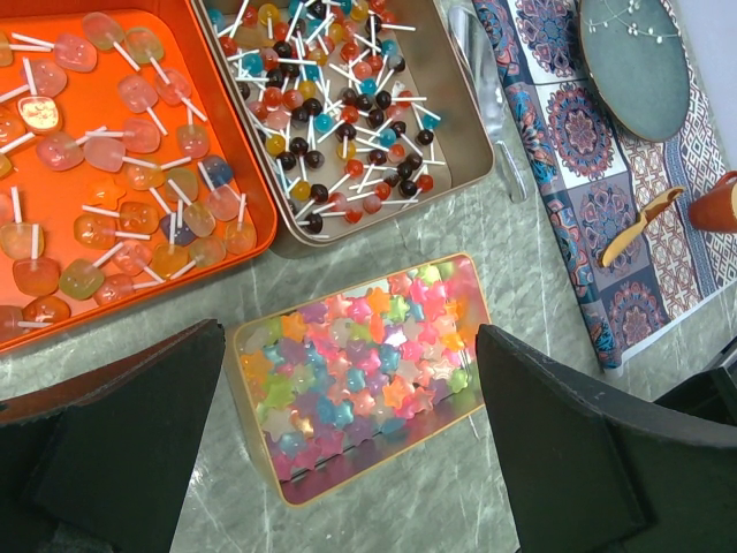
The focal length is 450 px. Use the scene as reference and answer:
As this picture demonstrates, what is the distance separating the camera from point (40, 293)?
9.94 inches

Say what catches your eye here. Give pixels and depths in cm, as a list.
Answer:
- tin (455,108): 37.1 cm

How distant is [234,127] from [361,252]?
0.135 m

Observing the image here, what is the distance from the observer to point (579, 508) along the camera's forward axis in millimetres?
78

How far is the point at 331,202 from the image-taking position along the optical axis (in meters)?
0.343

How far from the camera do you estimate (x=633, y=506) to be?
0.062 meters

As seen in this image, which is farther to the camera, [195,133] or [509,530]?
[509,530]

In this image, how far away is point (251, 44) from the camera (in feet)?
1.072

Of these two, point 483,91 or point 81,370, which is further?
point 483,91

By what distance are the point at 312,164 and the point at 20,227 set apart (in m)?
0.186

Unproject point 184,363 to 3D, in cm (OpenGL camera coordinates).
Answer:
(-4.8, -2.2, -11.8)

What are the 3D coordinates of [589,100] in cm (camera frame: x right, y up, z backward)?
(25.6, 20.6, -51.5)

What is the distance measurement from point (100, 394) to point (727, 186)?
2.297ft

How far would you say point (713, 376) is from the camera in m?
0.306

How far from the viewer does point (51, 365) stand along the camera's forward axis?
257 millimetres

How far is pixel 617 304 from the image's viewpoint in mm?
499

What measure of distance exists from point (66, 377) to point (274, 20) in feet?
0.922

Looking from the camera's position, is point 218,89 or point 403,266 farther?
point 403,266
